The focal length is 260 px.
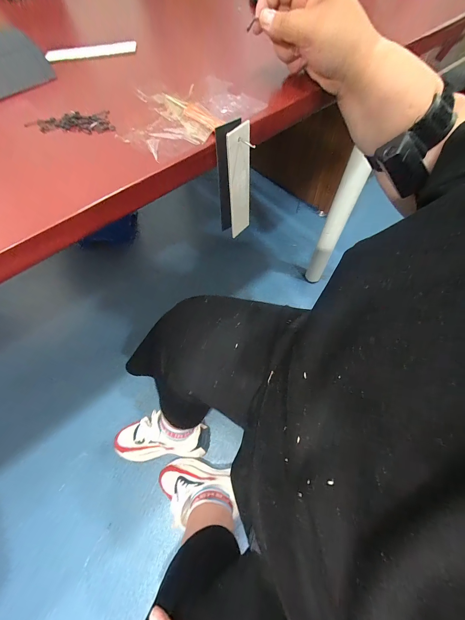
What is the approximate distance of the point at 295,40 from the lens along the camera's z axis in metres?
0.251

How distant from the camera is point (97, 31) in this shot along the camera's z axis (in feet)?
2.559

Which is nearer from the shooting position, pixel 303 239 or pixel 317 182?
pixel 317 182

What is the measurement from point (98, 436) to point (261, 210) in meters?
1.137

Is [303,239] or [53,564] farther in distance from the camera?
[303,239]

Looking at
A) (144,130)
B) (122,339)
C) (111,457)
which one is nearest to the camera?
(144,130)

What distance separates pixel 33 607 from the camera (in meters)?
0.641

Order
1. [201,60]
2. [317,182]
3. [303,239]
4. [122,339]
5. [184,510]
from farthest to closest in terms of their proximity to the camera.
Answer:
[303,239], [122,339], [317,182], [201,60], [184,510]

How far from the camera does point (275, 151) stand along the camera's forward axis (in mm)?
749

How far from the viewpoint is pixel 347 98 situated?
11.28 inches

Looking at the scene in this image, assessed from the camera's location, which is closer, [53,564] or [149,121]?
[149,121]

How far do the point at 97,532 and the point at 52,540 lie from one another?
0.391ft

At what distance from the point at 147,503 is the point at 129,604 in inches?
7.79

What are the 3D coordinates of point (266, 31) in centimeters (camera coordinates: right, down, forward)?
(3.3, -27.1, 25.4)

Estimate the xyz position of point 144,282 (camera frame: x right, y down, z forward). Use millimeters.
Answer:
(-392, -125, 1167)

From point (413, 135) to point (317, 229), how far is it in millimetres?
1003

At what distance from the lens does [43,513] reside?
2.387 ft

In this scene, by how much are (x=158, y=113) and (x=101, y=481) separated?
0.907m

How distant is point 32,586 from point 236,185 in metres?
1.041

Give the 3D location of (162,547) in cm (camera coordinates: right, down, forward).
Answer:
(-18.3, 62.4, 68.7)

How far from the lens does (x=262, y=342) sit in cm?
40.9

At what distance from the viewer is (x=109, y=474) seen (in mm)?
768

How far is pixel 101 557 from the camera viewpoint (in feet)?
2.244
